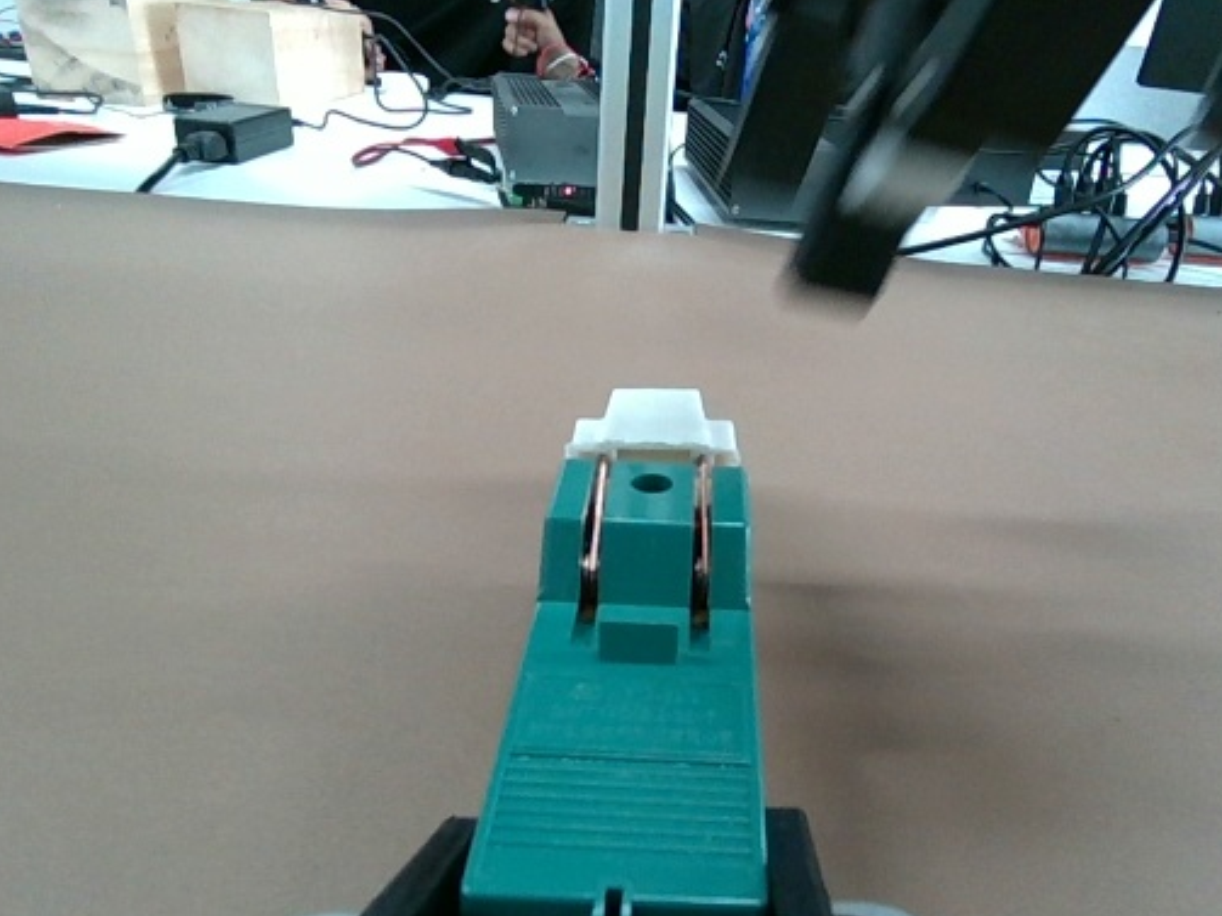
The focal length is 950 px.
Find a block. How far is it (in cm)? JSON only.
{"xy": [292, 57], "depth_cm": 89.0}
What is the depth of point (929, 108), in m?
0.146
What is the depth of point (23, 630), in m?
0.207
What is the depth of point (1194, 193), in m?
0.663
